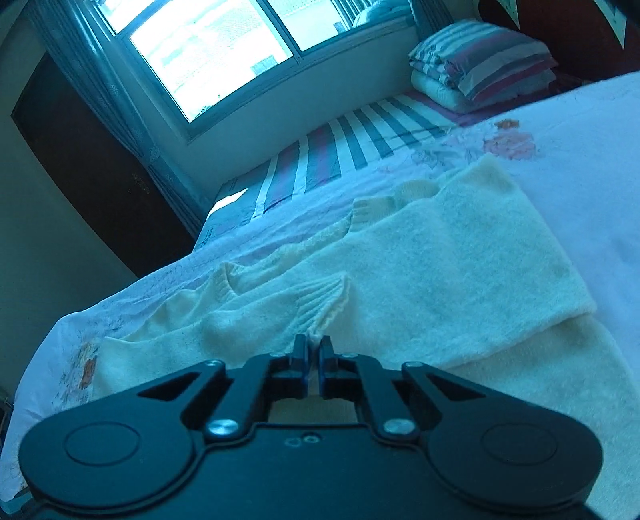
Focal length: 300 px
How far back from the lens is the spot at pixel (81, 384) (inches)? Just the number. 13.2
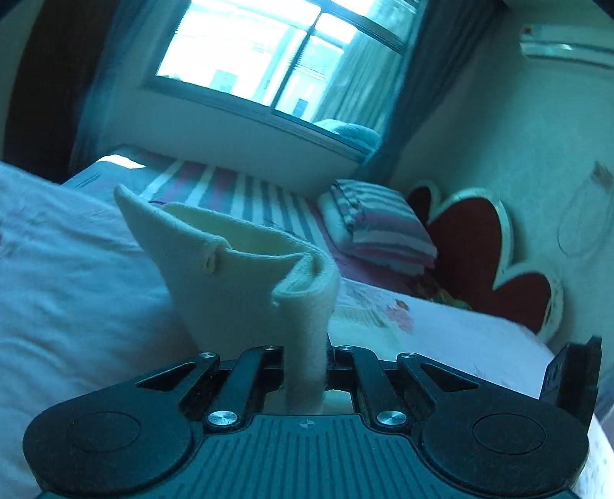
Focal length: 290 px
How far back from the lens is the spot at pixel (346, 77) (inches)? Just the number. 66.6
